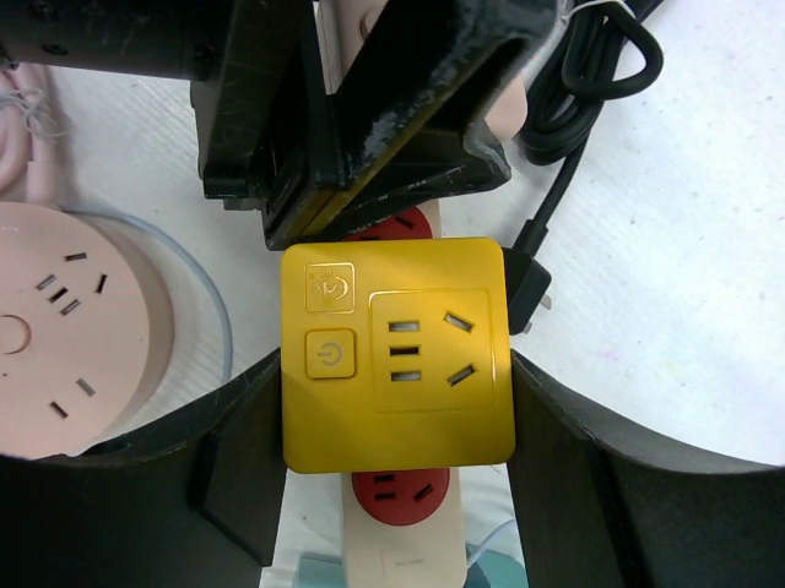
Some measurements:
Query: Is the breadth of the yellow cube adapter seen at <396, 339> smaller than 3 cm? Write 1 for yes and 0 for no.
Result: 0
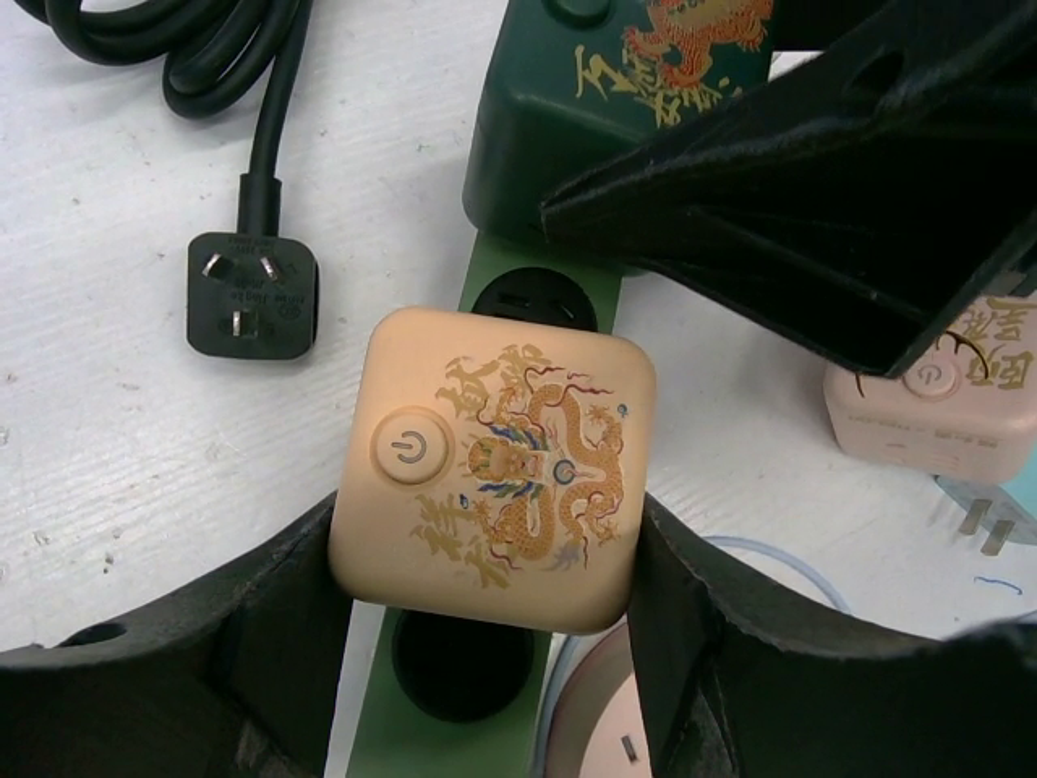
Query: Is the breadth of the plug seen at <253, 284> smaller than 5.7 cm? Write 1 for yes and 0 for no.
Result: 1
